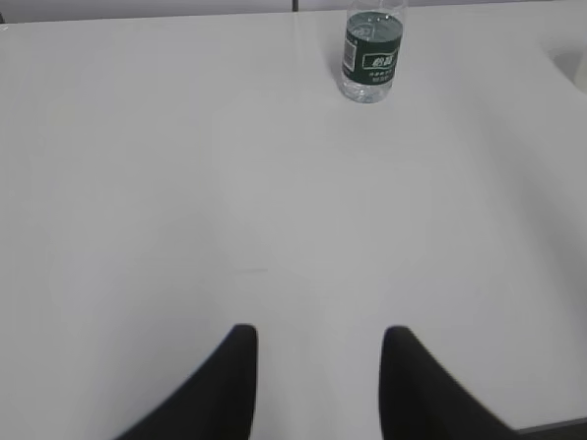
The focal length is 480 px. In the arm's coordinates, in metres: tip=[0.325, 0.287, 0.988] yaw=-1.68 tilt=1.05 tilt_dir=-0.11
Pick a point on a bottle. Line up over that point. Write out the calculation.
Bottle: pixel (371, 54)
Going straight down, the gripper lands: below the picture
Error right in the picture ≈ 0.054 m
Error up in the picture ≈ 0.407 m
Picture right, in the arm's axes = (cos(yaw), sin(yaw)) = (cos(-1.68), sin(-1.68)) = (-0.109, -0.994)
Picture up, in the arm's axes = (-sin(yaw), cos(yaw)) = (0.994, -0.109)
Move = error right × picture right + error up × picture up = 0.054 × (-0.109, -0.994) + 0.407 × (0.994, -0.109) = (0.399, -0.098) m
Target = tip + move = (0.325, 0.287) + (0.399, -0.098) = (0.724, 0.189) m
Length of the move = √(0.399² + (-0.098)²) = 0.411 m
Lined up already (within 0.02 m)? 0.411 ≥ 0.02, so no
